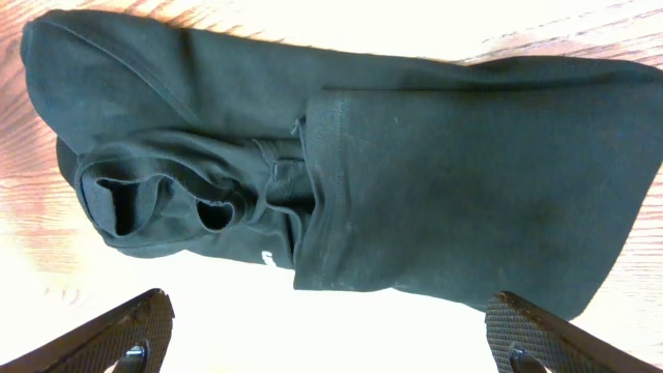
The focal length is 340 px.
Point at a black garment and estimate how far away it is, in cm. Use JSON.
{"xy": [450, 184], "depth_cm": 20.5}
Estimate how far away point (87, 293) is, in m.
0.436
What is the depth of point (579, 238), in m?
0.198
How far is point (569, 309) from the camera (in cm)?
21.4
